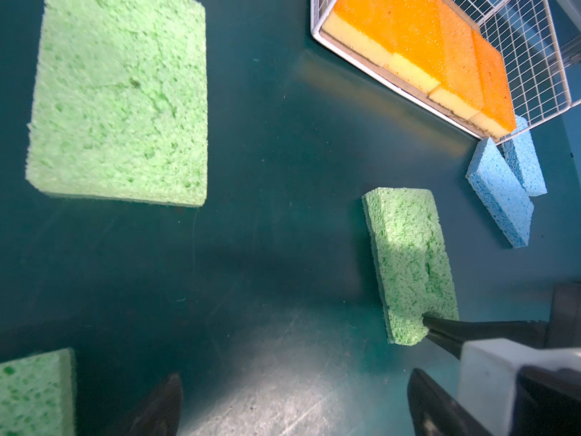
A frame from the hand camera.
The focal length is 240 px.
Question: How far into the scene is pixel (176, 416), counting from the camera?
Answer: Pixel (176, 416) sits about 0.082 m away.

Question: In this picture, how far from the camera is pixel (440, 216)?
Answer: Its depth is about 0.252 m.

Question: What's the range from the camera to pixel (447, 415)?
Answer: 0.064 m from the camera.

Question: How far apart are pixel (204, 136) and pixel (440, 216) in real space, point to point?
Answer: Around 0.236 m.

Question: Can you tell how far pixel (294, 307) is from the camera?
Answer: It's about 0.156 m away.

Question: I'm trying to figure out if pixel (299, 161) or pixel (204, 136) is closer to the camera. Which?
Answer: Pixel (204, 136) is closer to the camera.

